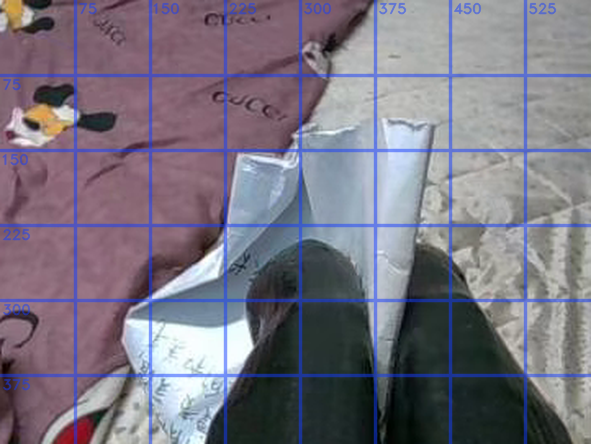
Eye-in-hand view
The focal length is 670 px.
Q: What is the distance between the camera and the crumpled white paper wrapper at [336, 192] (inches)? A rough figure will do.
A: 4 inches
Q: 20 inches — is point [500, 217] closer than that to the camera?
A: no
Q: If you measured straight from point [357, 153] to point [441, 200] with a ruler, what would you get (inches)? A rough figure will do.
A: 23 inches
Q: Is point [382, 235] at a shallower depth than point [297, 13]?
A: yes
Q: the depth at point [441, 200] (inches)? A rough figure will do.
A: 26 inches
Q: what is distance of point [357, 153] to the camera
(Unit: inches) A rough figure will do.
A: 4 inches
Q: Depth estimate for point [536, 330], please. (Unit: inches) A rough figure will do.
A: 21 inches
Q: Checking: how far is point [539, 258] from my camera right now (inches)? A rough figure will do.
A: 23 inches
